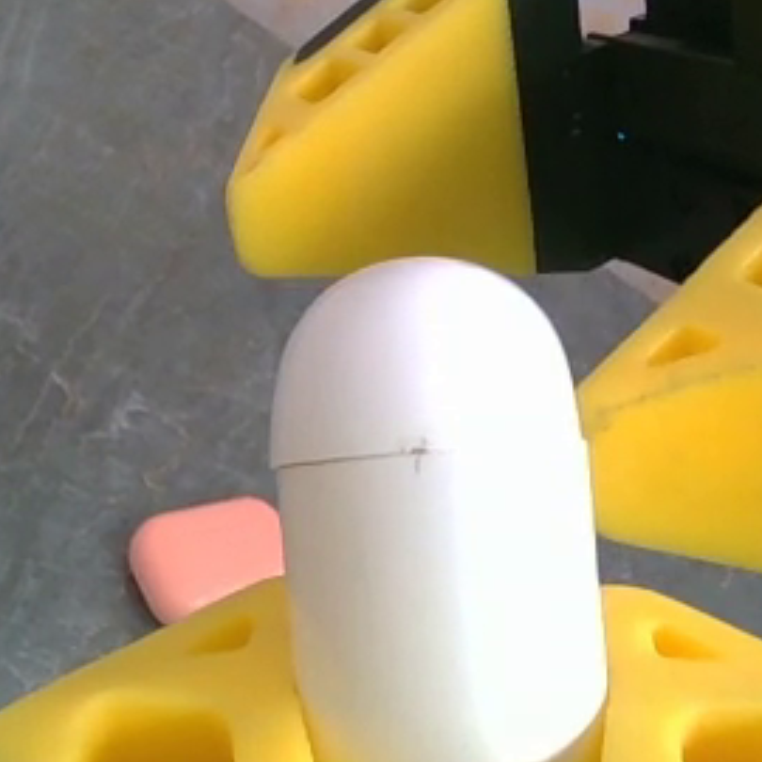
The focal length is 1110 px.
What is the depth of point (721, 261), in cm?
10.9
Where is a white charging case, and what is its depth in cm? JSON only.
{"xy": [427, 523], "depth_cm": 6.6}
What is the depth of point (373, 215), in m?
0.18
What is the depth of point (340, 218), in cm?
17.6
